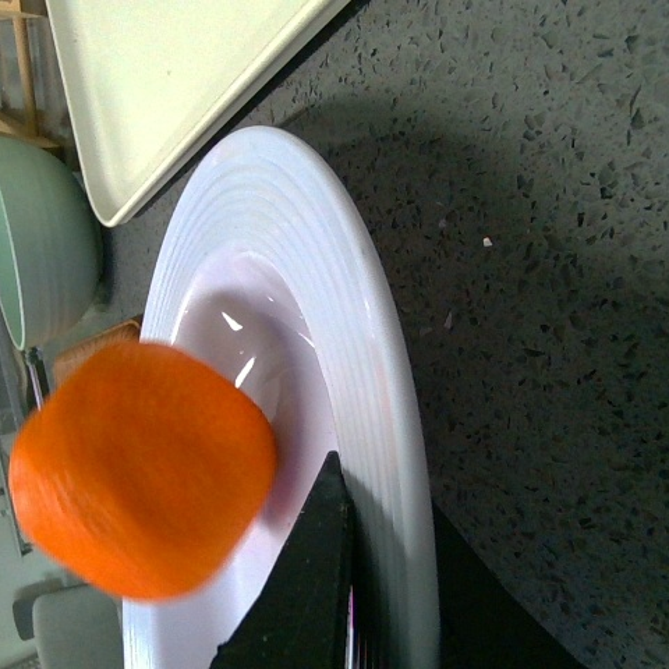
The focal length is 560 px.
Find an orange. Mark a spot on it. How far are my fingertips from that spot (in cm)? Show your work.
Where the fingertips would meet: pixel (345, 465), depth ≈ 10.0 cm
Orange: pixel (144, 463), depth ≈ 13.3 cm
Forward = object depth - fingertip depth = 13.3 - 10.0 = 3.3 cm
Right of the fingertips ≈ -4.6 cm
Down from the fingertips ≈ 0.7 cm
Total distance = √(forward² + right² + down²) = √(3.3² + (-4.6)² + 0.7²) = 5.7 cm
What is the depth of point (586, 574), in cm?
10.3
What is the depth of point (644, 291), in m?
0.09
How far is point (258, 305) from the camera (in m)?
0.16
